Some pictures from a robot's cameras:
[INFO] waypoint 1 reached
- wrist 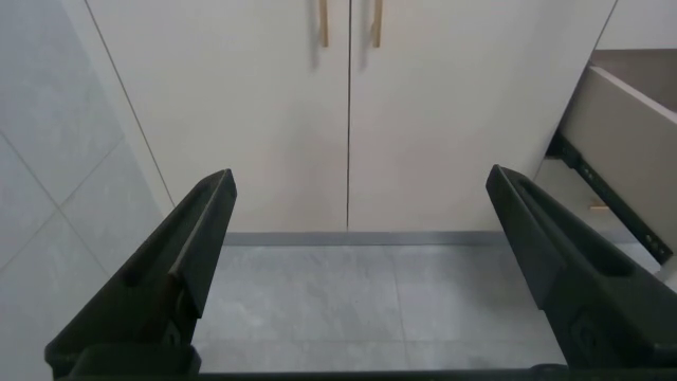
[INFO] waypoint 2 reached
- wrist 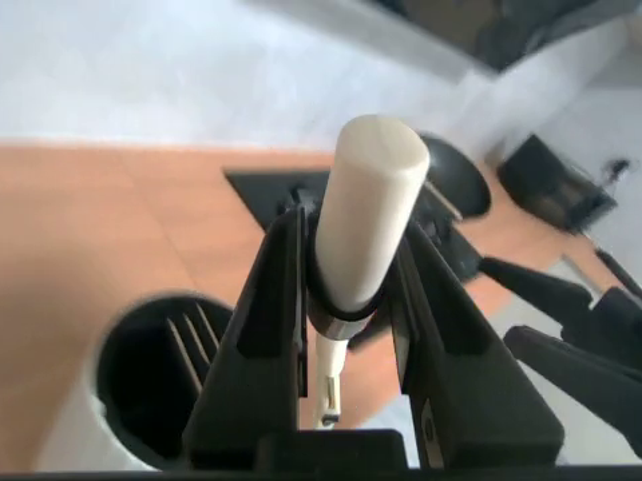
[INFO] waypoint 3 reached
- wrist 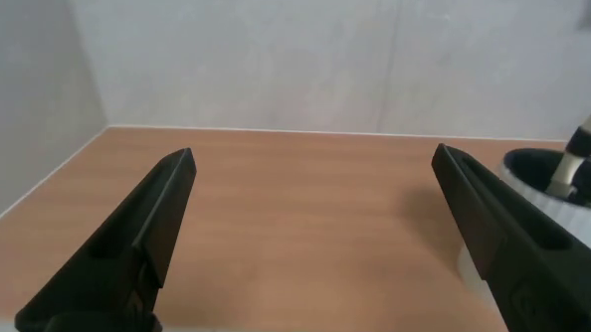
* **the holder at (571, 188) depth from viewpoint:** 0.376 metres.
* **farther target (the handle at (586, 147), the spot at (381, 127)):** The spot at (381, 127).
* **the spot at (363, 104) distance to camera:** 0.881 metres.
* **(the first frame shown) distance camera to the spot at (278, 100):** 0.619 metres.
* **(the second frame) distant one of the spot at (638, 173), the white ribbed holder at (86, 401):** The spot at (638, 173).
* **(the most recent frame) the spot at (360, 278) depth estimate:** 0.498 metres.
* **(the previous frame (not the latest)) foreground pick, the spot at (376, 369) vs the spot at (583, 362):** The spot at (583, 362).
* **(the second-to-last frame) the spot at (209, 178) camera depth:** 0.815 metres.
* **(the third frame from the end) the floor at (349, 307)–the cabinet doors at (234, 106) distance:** 0.534 metres.
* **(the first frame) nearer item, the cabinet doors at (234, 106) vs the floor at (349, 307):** The cabinet doors.
